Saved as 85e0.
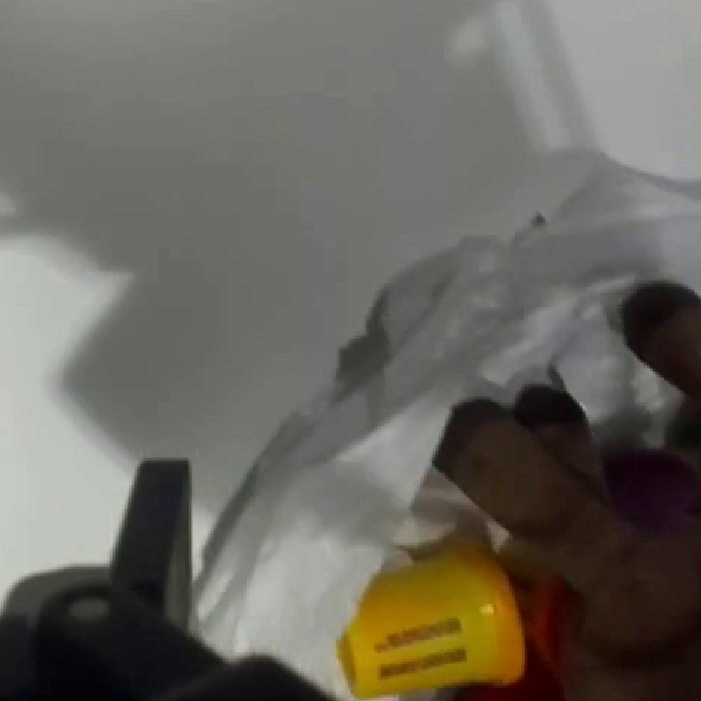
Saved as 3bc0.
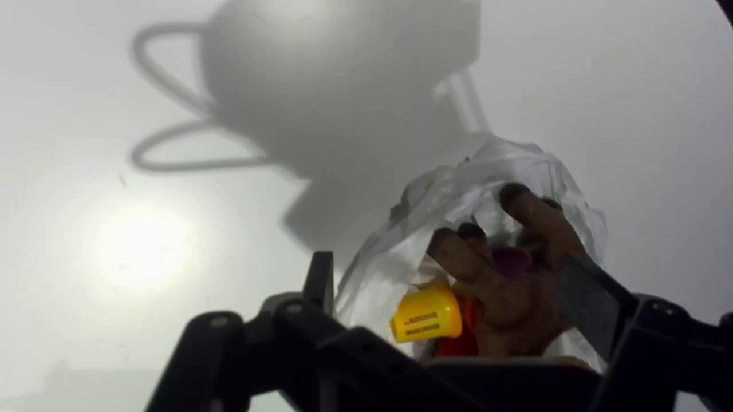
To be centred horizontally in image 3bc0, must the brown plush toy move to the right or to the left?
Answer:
left
